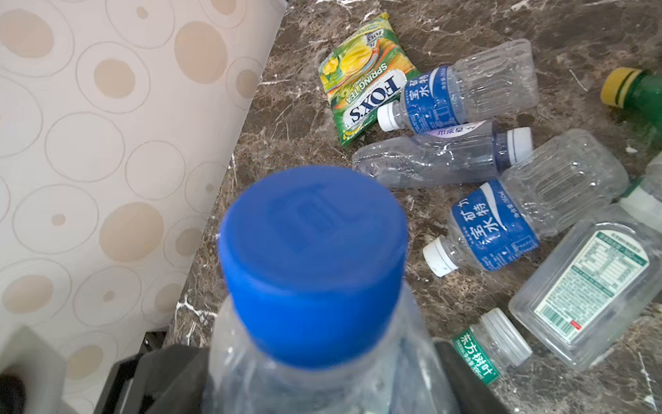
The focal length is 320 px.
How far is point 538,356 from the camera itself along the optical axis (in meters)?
0.287

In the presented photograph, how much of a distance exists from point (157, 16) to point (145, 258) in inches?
16.02

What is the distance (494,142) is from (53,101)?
1.922ft

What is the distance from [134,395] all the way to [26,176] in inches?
19.42

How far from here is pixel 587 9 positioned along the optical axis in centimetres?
31.1

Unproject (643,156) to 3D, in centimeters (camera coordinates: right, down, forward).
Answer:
(26.1, -4.1, 26.8)

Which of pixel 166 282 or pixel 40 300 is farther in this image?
pixel 166 282

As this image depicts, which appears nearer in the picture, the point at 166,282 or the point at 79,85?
the point at 79,85

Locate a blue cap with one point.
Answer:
[312,260]

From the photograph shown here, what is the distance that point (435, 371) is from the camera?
81 mm

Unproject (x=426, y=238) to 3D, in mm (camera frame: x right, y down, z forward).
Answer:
(106, 31, 363)

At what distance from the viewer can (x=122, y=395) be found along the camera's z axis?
0.147 m

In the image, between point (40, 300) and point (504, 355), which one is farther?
point (40, 300)

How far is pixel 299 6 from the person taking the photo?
1.988 feet

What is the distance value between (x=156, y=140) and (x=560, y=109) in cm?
60.1

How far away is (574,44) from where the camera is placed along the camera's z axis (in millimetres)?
312

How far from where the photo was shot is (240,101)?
0.676 metres

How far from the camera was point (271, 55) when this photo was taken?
0.623 metres
